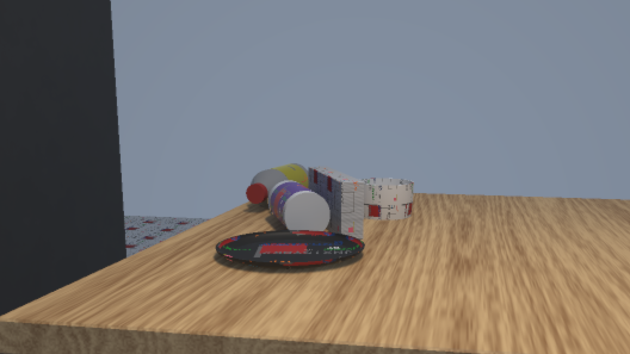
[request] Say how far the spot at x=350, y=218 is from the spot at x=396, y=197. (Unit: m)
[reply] 0.15
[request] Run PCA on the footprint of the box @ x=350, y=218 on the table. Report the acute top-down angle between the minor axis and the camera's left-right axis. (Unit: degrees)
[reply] 13
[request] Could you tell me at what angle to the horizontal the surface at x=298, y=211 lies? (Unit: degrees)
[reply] 90
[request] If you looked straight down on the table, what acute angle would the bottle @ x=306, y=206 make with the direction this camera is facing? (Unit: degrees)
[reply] 13
